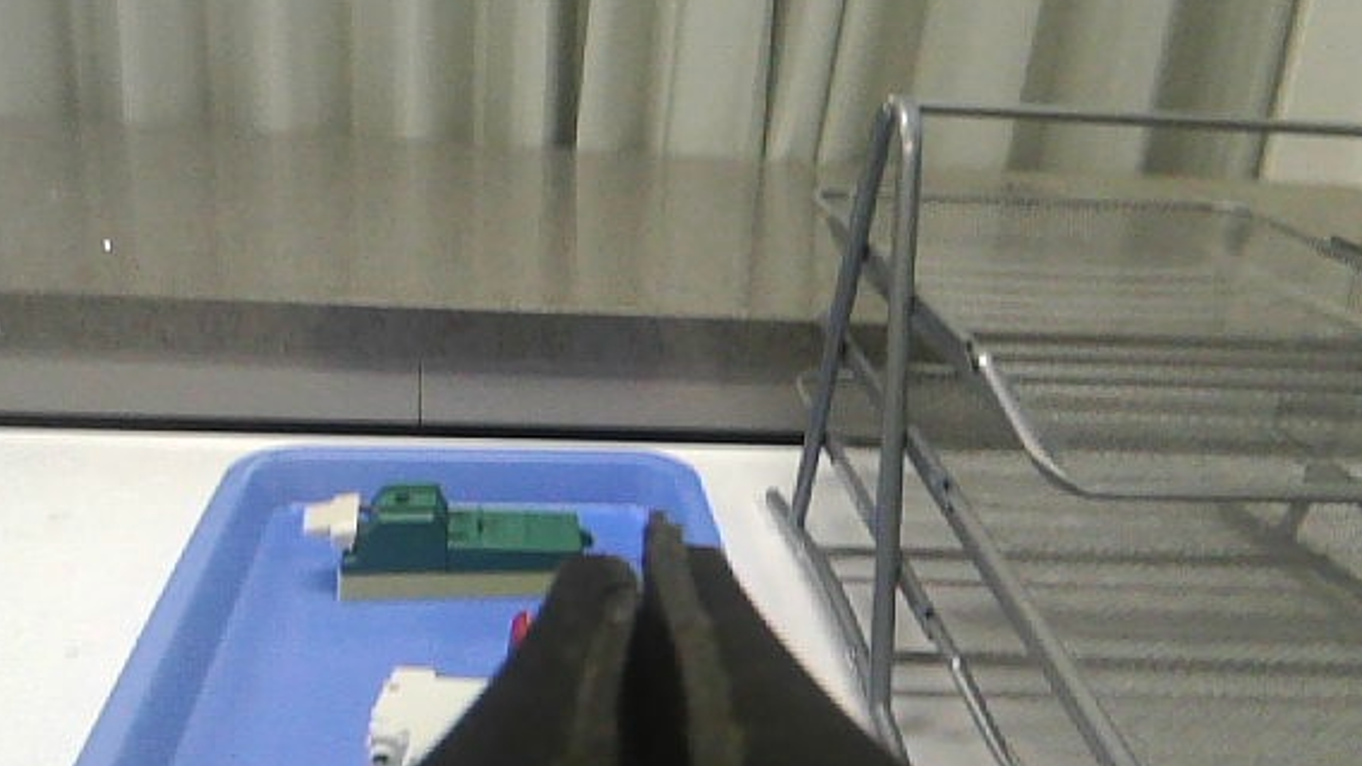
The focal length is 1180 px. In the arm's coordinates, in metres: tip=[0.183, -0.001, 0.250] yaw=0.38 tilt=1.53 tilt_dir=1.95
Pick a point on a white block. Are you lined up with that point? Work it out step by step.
White block: pixel (417, 719)
Going straight down, the gripper lands: below the picture
Offset right in the picture ≈ -0.060 m
Offset up in the picture ≈ 0.261 m
Picture right, in the arm's axes = (cos(yaw), sin(yaw)) = (cos(0.38), sin(0.38)) = (0.929, 0.371)
Picture up, in the arm's axes = (-sin(yaw), cos(yaw)) = (-0.371, 0.929)
Move = offset right × picture right + offset up × picture up = -0.060 × (0.929, 0.371) + 0.261 × (-0.371, 0.929) = (-0.153, 0.220) m
Target = tip + move = (0.183, -0.001) + (-0.153, 0.220) = (0.030, 0.219) m
Distance to move = √((-0.153)² + 0.220²) = 0.268 m
Lined up (within 0.02 m)? 0.268 ≥ 0.02, so no
